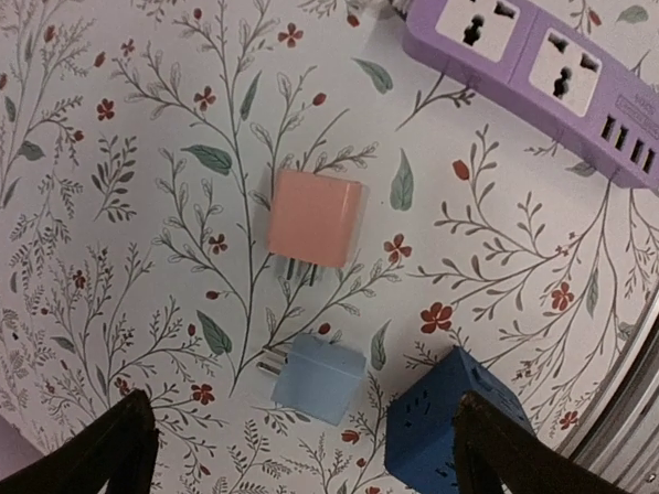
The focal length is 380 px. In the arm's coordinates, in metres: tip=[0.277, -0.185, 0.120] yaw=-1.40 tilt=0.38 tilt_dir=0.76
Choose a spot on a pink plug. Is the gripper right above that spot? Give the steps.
Pink plug: pixel (317, 219)
Spot straight below the gripper: (349, 293)
Gap right in the picture ≈ -0.013 m
Gap up in the picture ≈ 0.044 m
Picture right, in the arm's axes = (cos(yaw), sin(yaw)) = (cos(-1.40), sin(-1.40)) = (0.170, -0.985)
Picture up, in the arm's axes = (-sin(yaw), cos(yaw)) = (0.985, 0.170)
Move = gap right * picture right + gap up * picture up = -0.013 * (0.170, -0.985) + 0.044 * (0.985, 0.170) = (0.041, 0.020) m
Target = tip + move = (0.277, -0.185) + (0.041, 0.020) = (0.318, -0.165) m
Distance to move = sqrt(0.041^2 + 0.020^2) = 0.046 m
Lined up (within 0.02 m)? 0.046 >= 0.02, so no
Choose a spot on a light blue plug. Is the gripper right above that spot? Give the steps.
Light blue plug: pixel (318, 376)
Spot straight below the gripper: (349, 293)
Gap right in the picture ≈ -0.012 m
Gap up in the picture ≈ -0.041 m
Picture right, in the arm's axes = (cos(yaw), sin(yaw)) = (cos(-1.40), sin(-1.40)) = (0.170, -0.985)
Picture up, in the arm's axes = (-sin(yaw), cos(yaw)) = (0.985, 0.170)
Move = gap right * picture right + gap up * picture up = -0.012 * (0.170, -0.985) + (-0.041) * (0.985, 0.170) = (-0.042, 0.005) m
Target = tip + move = (0.277, -0.185) + (-0.042, 0.005) = (0.235, -0.180) m
Distance to move = sqrt((-0.042)^2 + 0.005^2) = 0.042 m
Lined up (within 0.02 m)? 0.042 >= 0.02, so no
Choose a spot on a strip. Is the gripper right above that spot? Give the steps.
Strip: pixel (538, 56)
Spot straight below the gripper: (349, 293)
Gap right in the picture ≈ 0.093 m
Gap up in the picture ≈ 0.124 m
Picture right, in the arm's axes = (cos(yaw), sin(yaw)) = (cos(-1.40), sin(-1.40)) = (0.170, -0.985)
Picture up, in the arm's axes = (-sin(yaw), cos(yaw)) = (0.985, 0.170)
Move = gap right * picture right + gap up * picture up = 0.093 * (0.170, -0.985) + 0.124 * (0.985, 0.170) = (0.138, -0.071) m
Target = tip + move = (0.277, -0.185) + (0.138, -0.071) = (0.415, -0.256) m
Distance to move = sqrt(0.138^2 + (-0.071)^2) = 0.155 m
Lined up (within 0.02 m)? 0.155 >= 0.02, so no
